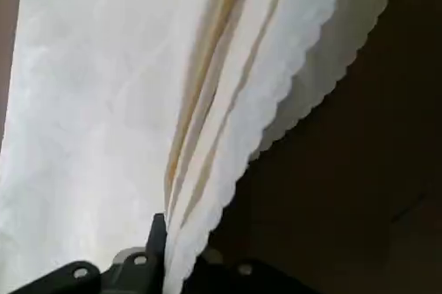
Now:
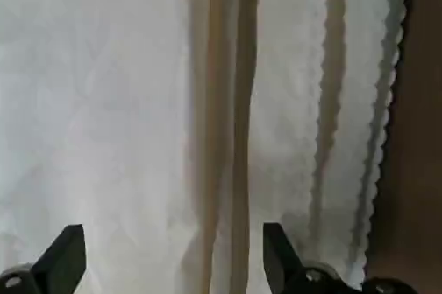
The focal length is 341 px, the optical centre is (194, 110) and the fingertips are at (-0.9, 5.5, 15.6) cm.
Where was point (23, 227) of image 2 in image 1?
[21, 226]
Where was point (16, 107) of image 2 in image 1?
[42, 108]
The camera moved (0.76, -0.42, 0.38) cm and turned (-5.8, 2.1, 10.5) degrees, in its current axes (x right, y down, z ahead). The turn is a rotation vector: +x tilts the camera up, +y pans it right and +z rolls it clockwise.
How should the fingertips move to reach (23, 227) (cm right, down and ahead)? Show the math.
In image 1: (21, 226)
Lens distortion: small
Without the rotation = (21, 226) rotated by (5.8, -2.1, -10.5) degrees = (32, 220)
Disparity in x = 32 - 23 = 9 px, too small to triangulate
Estimated depth ~ 34.5 cm
Right of the camera ~ -17.6 cm
Down from the camera ~ 12.0 cm
From the fingertips = (right, down, depth) - fingertips = (-17.6, 12.0, 34.5) - (-0.9, 5.5, 15.6) = (-16.7, 6.5, 18.9) cm
Is that point where the fingertips would close? no
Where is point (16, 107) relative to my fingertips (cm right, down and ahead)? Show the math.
In image 1: (42, 108)
Lens distortion: small
Without the rotation = (42, 108) rotated by (5.8, -2.1, -10.5) degrees = (26, 103)
Disparity in x = 26 - 16 = 10 px
Pixels from centre = 26 - 194 = -168 px
Depth = (focal length * move right - pixels from centre * move ahead) / disparity = (341 * 0.76 - (-168) * 0.38) / 10 = (259.16 - (-63.84)) / 10 = 323 / 10 = 32.3 cm
Right of the camera ~ -17.1 cm
Down from the camera ~ -0.3 cm
From the fingertips = (right, down, depth) - fingertips = (-17.1, -0.3, 32.3) - (-0.9, 5.5, 15.6) = (-16.2, -5.8, 16.7) cm
Is that point where the fingertips would close? no
